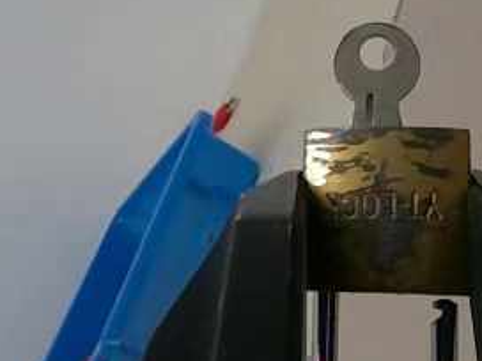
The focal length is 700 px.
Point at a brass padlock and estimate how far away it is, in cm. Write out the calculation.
Location: (387, 183)
Opposite edges: (305, 157), (468, 159)
Size in the image = √((468 − 305)² + (159 − 157)²) = 163 px
Actual size ≈ 2.2 cm
Depth = focal length × actual size / size in the image = 700 × 2.2 / 163 = 9.4 cm
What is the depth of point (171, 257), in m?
0.458
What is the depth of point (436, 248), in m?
0.089
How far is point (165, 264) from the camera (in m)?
0.453
